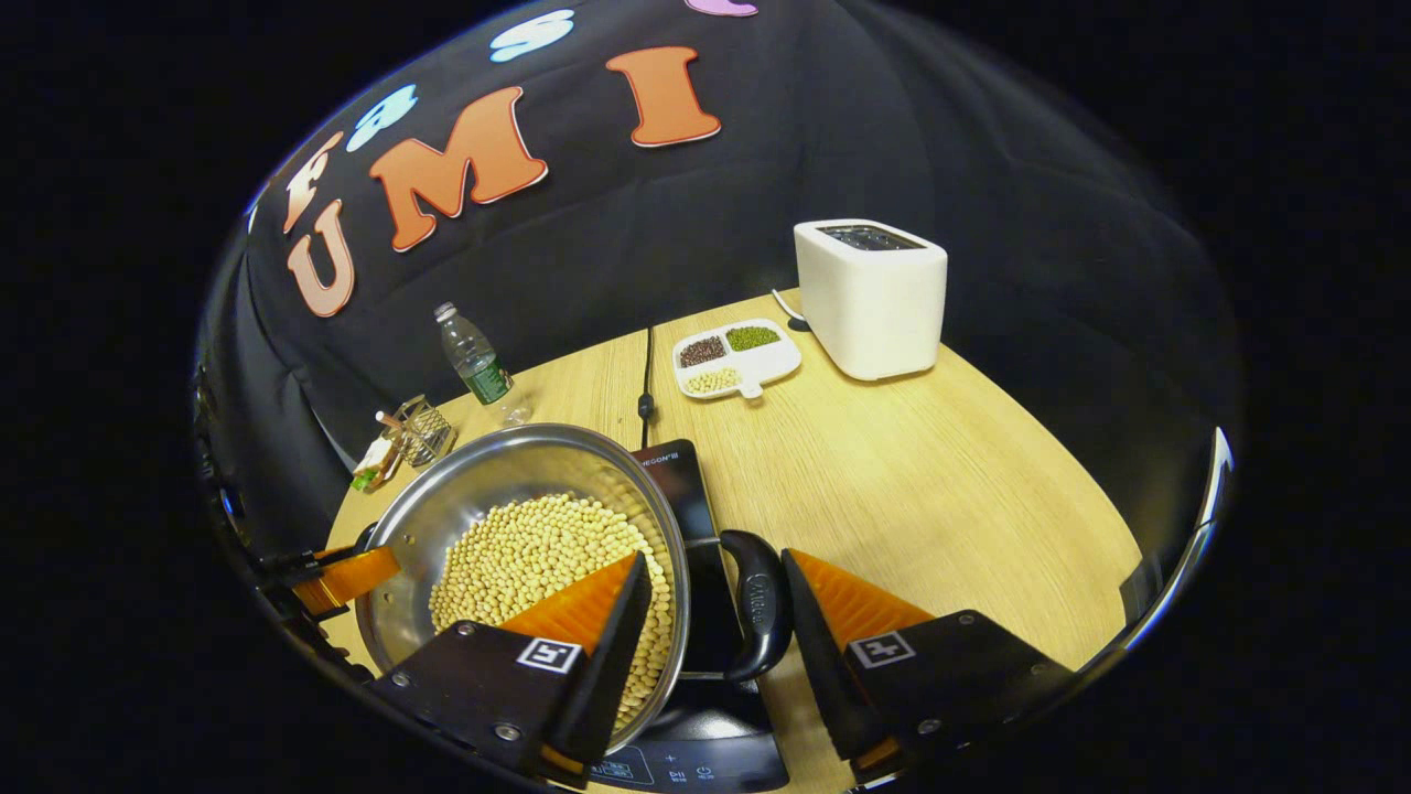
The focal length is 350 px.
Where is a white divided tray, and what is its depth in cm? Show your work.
Position in the image: (766, 362)
Edges: (676, 375), (798, 349)
Size in pixels = sqrt((798 - 676)**2 + (375 - 349)**2) = 125 px
Physical size ~ 15.1 cm
Depth = focal length * physical size / size in pixels = 350 * 15.1 / 125 = 42.3 cm
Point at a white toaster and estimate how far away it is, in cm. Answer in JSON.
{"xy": [869, 266], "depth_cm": 24.3}
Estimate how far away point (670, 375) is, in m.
0.459
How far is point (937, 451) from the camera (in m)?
0.254
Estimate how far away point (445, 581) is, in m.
0.192
